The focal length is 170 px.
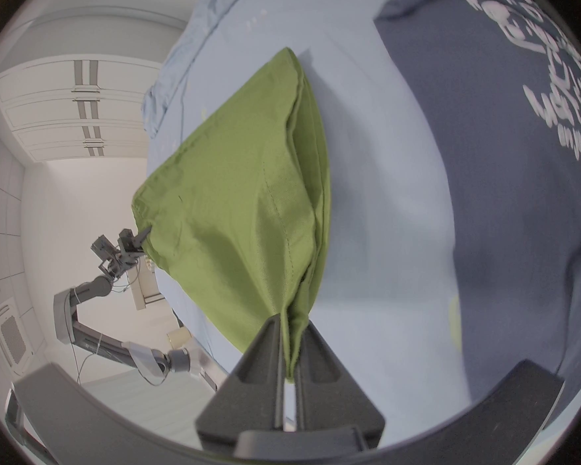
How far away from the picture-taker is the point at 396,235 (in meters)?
0.103

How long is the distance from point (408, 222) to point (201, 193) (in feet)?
0.844

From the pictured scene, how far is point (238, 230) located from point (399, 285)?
176 mm

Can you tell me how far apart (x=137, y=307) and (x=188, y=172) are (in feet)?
12.083

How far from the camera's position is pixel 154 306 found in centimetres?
269.6

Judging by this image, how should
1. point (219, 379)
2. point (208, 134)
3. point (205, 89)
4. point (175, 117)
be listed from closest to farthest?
1. point (208, 134)
2. point (205, 89)
3. point (219, 379)
4. point (175, 117)

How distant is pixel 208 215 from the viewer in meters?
0.234

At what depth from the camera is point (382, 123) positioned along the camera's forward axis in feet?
0.325

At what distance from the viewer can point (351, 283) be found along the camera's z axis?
0.417 feet

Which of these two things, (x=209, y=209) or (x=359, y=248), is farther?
(x=209, y=209)

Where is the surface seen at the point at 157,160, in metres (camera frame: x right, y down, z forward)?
(-0.602, -0.325, 0.614)

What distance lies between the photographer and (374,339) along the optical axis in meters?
0.116

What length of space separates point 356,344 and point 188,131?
48.8 cm

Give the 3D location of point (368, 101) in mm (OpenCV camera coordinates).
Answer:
(59, -97, 102)

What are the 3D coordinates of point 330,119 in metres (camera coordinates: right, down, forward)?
(0.034, -0.093, 0.123)

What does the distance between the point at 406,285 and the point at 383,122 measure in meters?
0.113

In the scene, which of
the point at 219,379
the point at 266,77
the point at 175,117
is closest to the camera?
the point at 266,77

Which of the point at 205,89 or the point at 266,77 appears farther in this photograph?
the point at 205,89

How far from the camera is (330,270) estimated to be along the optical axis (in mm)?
139

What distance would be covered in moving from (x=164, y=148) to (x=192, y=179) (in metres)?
0.476

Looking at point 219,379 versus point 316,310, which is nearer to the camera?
point 316,310

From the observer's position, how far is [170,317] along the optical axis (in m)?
2.986

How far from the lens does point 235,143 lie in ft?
0.582
